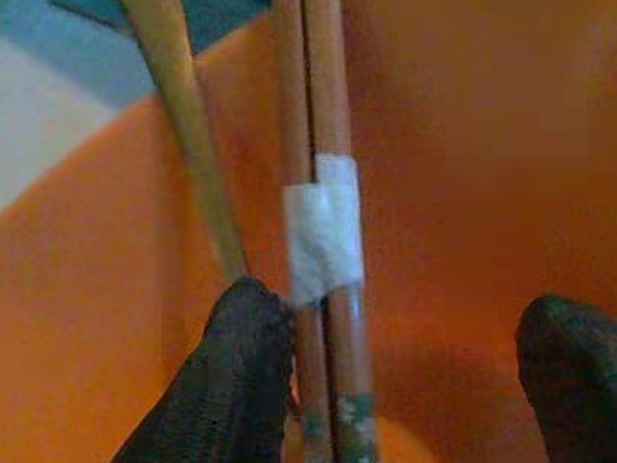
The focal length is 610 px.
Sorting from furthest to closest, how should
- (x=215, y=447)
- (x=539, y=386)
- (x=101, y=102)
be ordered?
(x=101, y=102) → (x=539, y=386) → (x=215, y=447)

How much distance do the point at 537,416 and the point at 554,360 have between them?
14 mm

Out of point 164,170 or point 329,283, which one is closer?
point 329,283

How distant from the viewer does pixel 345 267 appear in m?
0.097

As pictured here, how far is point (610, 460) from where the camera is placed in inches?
2.60

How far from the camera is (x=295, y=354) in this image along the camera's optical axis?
3.73 inches

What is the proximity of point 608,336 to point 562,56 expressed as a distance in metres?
0.044

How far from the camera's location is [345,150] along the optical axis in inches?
3.98

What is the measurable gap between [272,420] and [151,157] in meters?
0.061

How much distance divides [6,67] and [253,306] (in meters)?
0.274

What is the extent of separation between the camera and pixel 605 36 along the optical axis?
0.086 meters

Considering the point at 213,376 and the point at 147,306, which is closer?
the point at 213,376

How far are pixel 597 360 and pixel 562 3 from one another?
0.173 ft

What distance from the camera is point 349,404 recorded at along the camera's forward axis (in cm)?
9.3

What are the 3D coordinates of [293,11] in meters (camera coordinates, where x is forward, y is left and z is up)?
(0.109, 0.002, 0.039)

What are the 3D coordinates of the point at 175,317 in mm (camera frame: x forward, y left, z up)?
(129, 28, -19)

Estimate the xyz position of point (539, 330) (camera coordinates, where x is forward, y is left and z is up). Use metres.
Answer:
(0.088, -0.035, -0.015)

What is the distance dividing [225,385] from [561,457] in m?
0.049

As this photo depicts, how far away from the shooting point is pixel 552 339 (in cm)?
8.4

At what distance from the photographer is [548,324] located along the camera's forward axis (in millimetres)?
86

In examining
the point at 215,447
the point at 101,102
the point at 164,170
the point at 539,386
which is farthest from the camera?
the point at 101,102

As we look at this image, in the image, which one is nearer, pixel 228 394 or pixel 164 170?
pixel 228 394

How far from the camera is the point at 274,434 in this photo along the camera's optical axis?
0.270 feet
